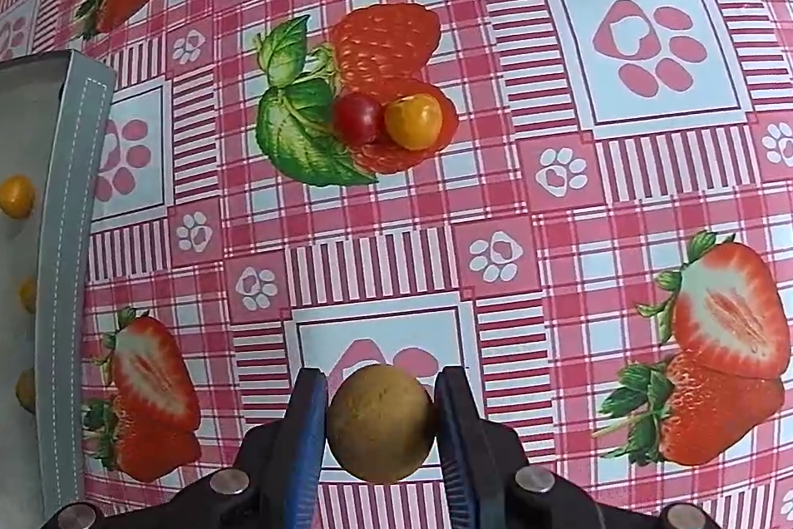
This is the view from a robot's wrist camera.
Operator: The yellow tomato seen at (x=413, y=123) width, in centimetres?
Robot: Maybe 2.1 centimetres.
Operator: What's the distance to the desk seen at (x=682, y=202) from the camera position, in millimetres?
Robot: 170 millimetres, roughly.
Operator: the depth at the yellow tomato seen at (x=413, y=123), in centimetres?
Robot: Close to 18.0 centimetres.
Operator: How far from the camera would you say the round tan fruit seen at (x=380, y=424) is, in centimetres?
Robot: The depth is 11.0 centimetres.
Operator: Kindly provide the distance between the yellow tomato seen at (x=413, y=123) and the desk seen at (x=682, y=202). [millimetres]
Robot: ~107 millimetres
